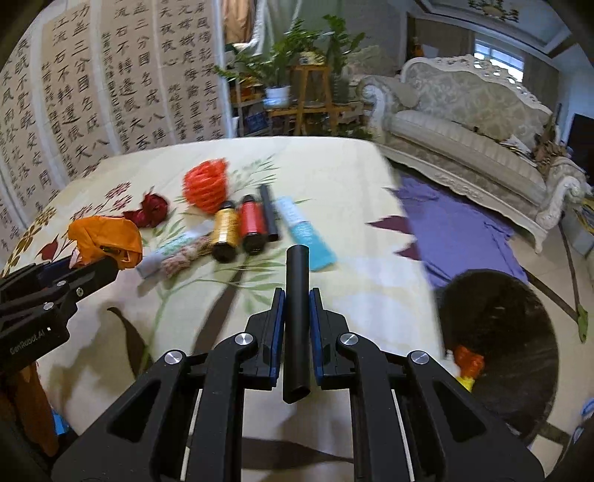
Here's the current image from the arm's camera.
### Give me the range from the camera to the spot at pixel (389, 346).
13.3 cm

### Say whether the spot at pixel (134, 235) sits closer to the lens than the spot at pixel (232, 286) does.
yes

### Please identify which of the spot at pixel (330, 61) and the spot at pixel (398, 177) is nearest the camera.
the spot at pixel (330, 61)

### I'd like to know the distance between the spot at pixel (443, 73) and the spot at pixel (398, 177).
121.1 cm

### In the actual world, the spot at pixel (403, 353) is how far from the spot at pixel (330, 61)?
152.5 cm

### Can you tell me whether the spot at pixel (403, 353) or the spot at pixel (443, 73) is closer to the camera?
the spot at pixel (403, 353)

